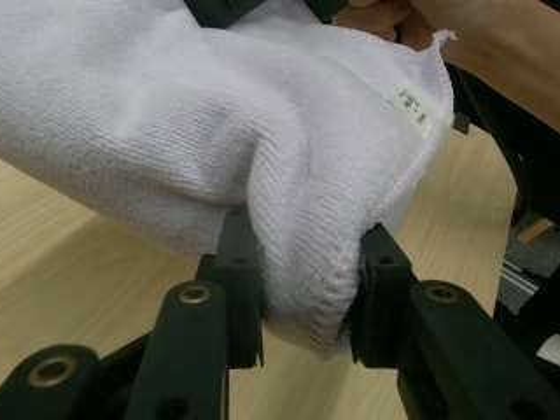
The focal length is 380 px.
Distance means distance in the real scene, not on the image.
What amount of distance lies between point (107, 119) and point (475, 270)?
334 mm

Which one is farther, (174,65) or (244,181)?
(174,65)

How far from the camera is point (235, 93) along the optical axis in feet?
0.358

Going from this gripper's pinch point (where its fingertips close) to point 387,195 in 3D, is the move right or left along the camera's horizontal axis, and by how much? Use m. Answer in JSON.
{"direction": "right", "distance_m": 0.023}

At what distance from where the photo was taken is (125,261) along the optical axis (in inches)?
9.72

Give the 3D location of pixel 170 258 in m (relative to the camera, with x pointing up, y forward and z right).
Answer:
(-0.033, 0.259, -0.076)

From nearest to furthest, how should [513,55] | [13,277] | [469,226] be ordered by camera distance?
[13,277] < [513,55] < [469,226]

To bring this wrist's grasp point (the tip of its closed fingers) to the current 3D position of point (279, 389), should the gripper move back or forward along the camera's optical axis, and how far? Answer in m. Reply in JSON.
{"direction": "forward", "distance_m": 0.113}

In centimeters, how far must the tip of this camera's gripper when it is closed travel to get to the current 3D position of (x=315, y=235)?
2.8

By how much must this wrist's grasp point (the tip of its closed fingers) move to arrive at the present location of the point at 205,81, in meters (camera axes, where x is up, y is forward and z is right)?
(0.048, 0.005, -0.027)

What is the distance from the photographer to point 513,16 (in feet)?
0.782

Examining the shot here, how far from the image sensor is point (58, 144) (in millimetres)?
97

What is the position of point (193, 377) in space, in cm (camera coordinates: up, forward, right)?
(-2.2, 5.0, -1.2)

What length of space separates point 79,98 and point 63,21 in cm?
3.2

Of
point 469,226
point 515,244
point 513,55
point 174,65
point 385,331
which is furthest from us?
point 515,244

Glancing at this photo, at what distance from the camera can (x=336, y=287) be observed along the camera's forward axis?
0.082 m

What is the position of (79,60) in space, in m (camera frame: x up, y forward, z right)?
(0.043, 0.106, -0.058)

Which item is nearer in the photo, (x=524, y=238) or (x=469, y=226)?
(x=469, y=226)

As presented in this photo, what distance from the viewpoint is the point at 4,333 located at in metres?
0.200

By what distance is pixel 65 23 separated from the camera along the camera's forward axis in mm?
111

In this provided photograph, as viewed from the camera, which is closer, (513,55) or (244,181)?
(244,181)

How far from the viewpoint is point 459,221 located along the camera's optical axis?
37.6 cm

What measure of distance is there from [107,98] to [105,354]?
16.3 centimetres

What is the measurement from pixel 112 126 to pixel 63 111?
1.4 centimetres

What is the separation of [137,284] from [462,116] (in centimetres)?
46.7

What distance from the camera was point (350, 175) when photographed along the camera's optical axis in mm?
93

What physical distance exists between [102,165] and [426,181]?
0.366m
